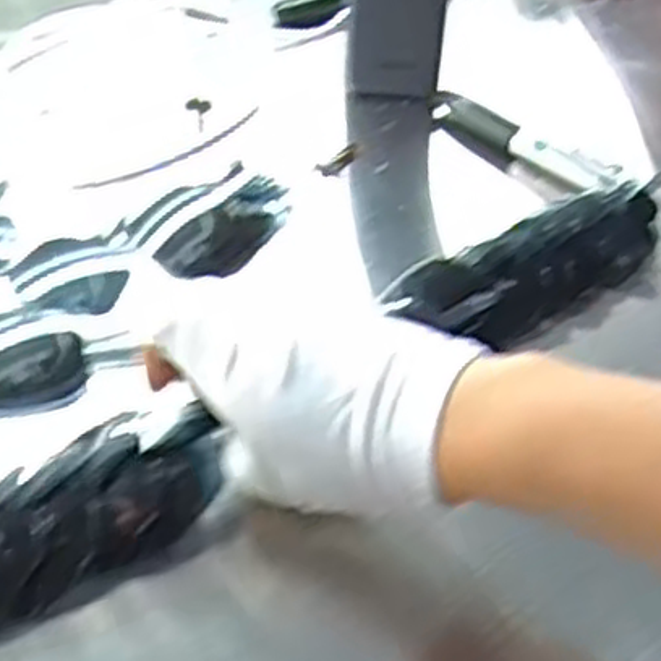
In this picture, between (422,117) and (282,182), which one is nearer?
(282,182)

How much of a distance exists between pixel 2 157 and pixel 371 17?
0.199 m

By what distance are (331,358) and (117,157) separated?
254 mm

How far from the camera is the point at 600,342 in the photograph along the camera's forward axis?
49.6cm

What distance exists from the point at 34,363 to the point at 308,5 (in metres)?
0.284

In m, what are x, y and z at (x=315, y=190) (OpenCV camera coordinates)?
(-0.007, -0.069, 0.555)

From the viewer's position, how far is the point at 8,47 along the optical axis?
595 millimetres

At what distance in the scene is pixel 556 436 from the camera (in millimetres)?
302

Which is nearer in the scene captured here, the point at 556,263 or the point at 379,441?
the point at 379,441

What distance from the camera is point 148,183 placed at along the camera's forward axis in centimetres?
55.3

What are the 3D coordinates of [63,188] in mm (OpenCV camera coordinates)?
(-128, -68, 546)

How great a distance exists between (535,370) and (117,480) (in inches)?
6.30

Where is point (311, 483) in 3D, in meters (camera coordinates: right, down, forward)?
(-0.006, 0.051, 0.361)

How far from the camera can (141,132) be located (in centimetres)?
57.9

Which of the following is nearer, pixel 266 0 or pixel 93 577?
pixel 93 577

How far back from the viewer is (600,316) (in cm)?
50.9

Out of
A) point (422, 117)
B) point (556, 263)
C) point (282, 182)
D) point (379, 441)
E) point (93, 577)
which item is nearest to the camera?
point (379, 441)

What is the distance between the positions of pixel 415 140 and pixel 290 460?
0.304 metres

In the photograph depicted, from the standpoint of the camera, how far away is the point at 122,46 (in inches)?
24.16

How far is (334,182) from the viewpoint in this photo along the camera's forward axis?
1.846 feet

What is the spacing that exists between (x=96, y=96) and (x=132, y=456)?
0.831ft

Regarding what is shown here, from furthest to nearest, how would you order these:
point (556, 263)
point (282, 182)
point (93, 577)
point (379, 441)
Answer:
point (282, 182)
point (556, 263)
point (93, 577)
point (379, 441)

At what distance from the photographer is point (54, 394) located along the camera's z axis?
452 mm
